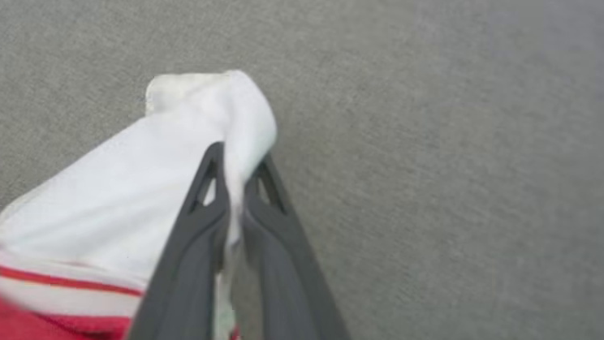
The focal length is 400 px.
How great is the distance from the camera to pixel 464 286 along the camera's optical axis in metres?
0.191

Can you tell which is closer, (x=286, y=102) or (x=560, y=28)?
(x=286, y=102)

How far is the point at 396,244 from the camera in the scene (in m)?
0.192

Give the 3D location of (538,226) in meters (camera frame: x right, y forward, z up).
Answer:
(0.107, 0.204, -0.025)

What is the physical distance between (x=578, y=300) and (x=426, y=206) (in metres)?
0.074

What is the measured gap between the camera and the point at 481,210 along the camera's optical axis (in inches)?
7.95

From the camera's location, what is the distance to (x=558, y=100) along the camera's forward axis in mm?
226

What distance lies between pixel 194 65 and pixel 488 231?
164 mm

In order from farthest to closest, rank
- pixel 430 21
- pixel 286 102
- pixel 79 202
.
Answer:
pixel 430 21, pixel 286 102, pixel 79 202

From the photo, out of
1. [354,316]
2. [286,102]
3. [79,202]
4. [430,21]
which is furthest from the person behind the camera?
[430,21]

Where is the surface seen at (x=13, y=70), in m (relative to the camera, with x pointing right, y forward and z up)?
(-0.160, 0.192, 0.055)

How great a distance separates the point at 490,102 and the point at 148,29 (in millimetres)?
188

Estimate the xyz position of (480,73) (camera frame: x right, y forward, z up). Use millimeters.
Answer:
(94, 225, 52)

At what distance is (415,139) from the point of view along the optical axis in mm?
208

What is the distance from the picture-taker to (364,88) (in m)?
0.213

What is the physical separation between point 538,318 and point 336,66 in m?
0.146

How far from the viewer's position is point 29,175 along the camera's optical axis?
179 millimetres

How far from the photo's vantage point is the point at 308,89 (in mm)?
208

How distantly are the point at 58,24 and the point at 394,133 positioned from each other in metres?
0.197

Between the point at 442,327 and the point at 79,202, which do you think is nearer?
the point at 79,202

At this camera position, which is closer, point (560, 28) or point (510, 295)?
point (510, 295)

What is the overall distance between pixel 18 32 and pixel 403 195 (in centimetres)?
23.0

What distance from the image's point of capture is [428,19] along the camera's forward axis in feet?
0.760
